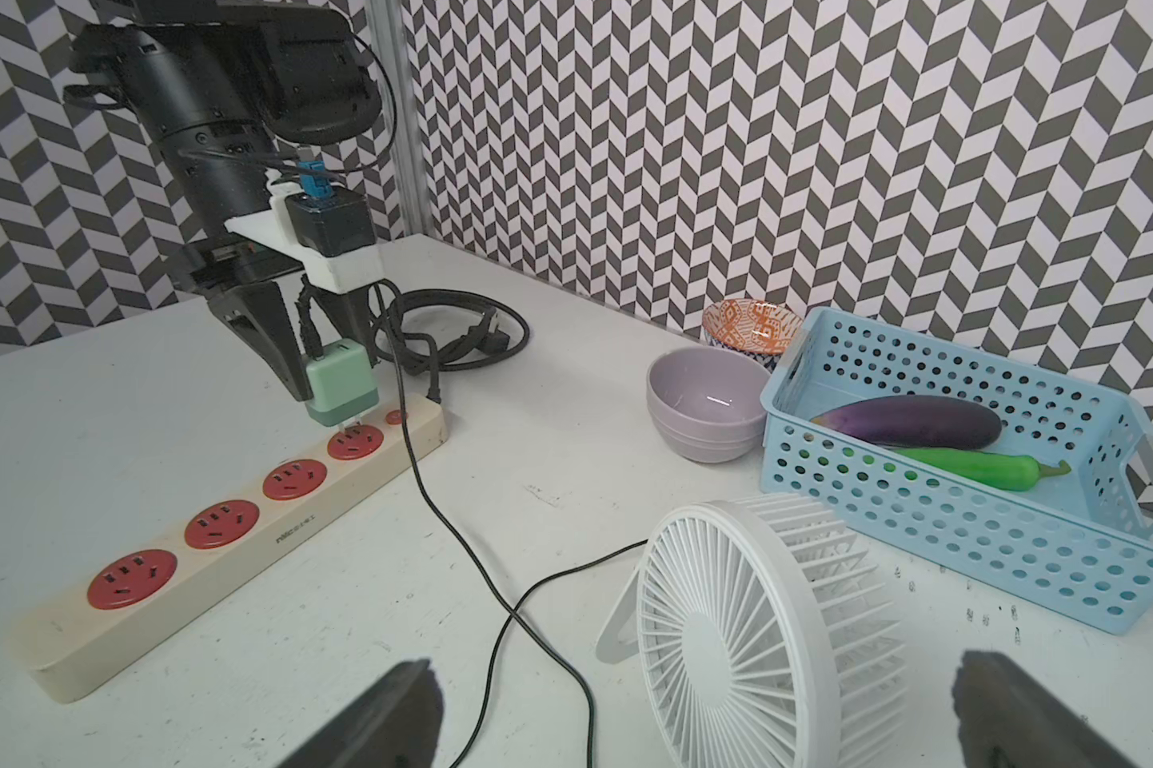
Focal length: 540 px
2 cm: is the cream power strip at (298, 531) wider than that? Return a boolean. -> true
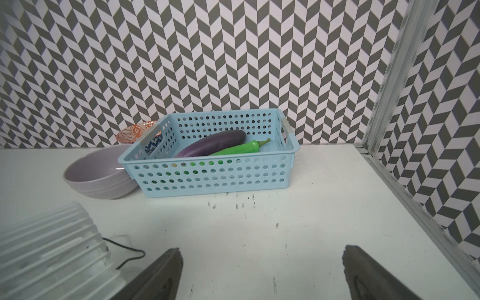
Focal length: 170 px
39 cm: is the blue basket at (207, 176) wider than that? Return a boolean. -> false
